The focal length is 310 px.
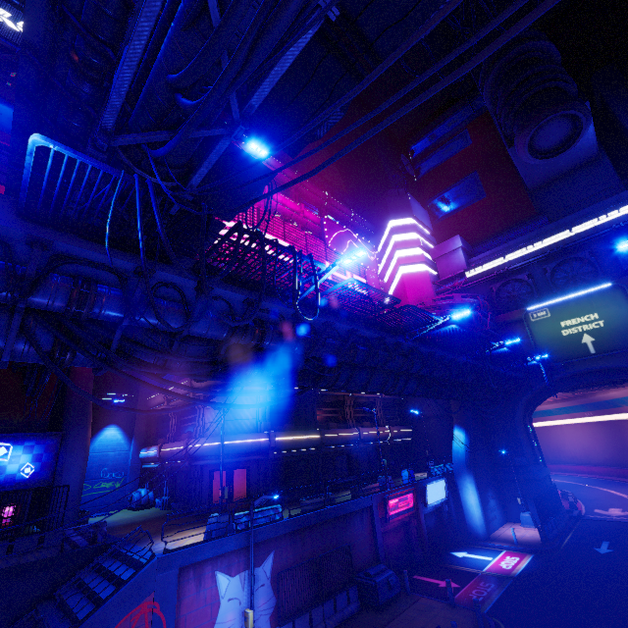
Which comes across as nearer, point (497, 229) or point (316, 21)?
point (316, 21)

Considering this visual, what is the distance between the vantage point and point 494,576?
18.6m

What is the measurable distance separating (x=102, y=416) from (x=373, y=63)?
3174 centimetres

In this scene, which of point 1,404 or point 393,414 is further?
point 393,414

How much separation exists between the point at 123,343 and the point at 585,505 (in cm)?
4488

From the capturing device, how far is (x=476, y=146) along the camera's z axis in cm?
4869

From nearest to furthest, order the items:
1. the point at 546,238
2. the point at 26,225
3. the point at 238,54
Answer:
the point at 238,54 → the point at 26,225 → the point at 546,238

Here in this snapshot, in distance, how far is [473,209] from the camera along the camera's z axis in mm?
46844

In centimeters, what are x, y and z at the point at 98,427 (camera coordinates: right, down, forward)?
(-1853, 975, 2702)

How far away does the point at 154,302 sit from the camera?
5.01m

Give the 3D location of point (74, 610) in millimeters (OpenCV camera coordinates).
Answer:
(-8494, 10509, 11117)

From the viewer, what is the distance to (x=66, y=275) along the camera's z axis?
7652mm

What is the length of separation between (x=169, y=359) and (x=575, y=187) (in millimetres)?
50405

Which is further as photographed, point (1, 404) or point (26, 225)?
point (1, 404)

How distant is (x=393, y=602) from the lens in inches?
641

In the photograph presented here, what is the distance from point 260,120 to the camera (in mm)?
11602

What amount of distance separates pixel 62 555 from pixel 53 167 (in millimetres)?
16607

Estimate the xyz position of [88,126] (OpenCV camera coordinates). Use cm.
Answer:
(-711, -593, 991)

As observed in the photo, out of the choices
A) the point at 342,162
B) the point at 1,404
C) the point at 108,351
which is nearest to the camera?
the point at 108,351

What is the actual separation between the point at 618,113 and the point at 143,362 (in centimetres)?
5432

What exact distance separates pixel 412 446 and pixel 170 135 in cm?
3674

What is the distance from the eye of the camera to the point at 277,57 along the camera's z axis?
11.9 ft

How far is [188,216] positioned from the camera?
6.60 m
